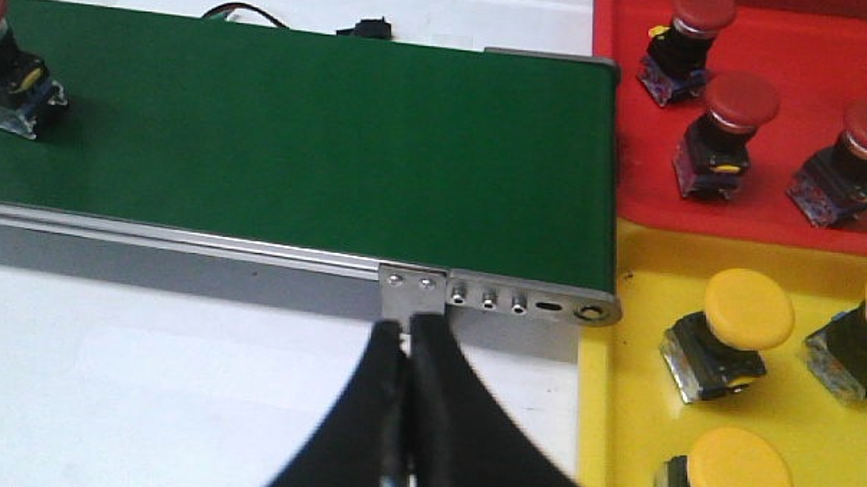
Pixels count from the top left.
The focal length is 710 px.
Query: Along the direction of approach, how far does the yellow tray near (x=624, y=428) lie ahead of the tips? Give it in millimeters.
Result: About 188 mm, forward only.
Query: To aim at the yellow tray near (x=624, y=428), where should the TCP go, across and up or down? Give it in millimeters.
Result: That's 105 mm to the right and 166 mm down.
